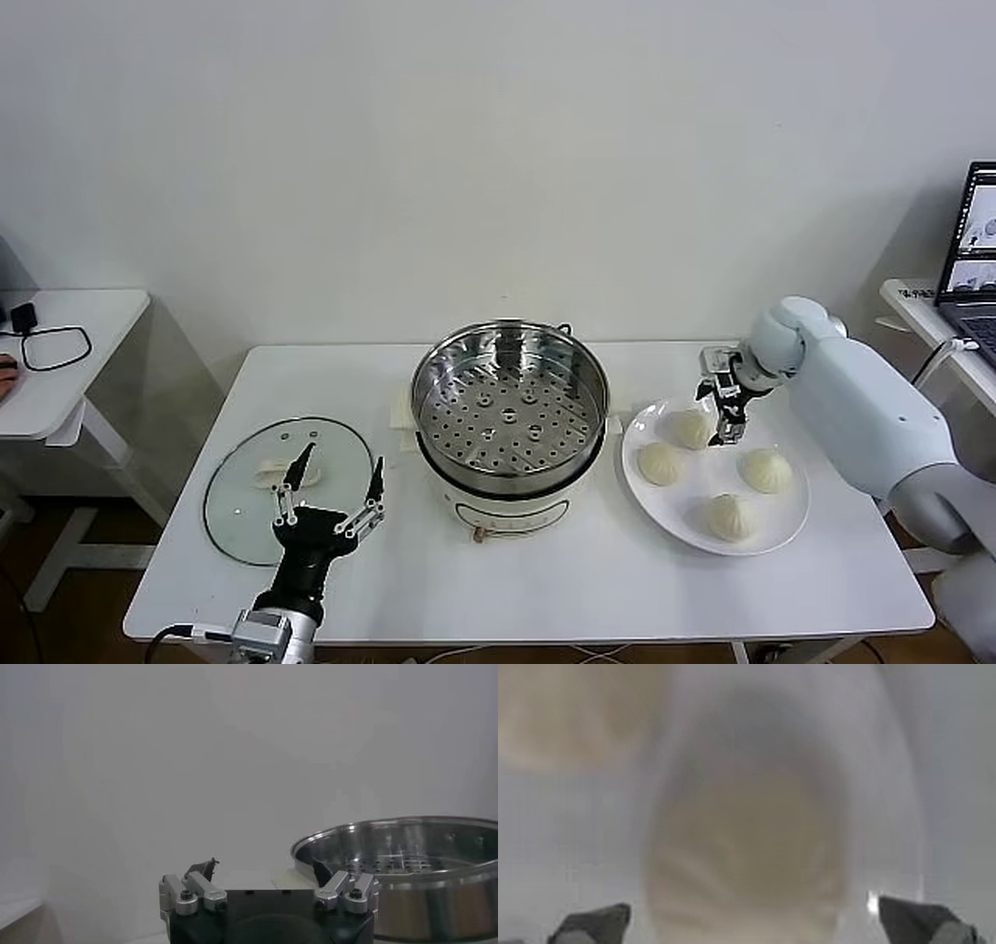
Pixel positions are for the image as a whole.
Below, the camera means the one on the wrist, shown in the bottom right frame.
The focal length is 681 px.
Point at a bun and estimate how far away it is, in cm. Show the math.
Pixel: (745, 858)
Endpoints: (648, 873), (843, 868)
Apparent span = √((843 - 648)² + (873 - 868)²) = 195 px
Actual span ≈ 8.1 cm
Distance from the camera = focal length · actual span / apparent span = 681 · 8.1 / 195 = 28.3 cm
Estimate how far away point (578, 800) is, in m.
0.263
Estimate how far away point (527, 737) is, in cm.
25.6
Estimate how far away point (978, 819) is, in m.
0.315
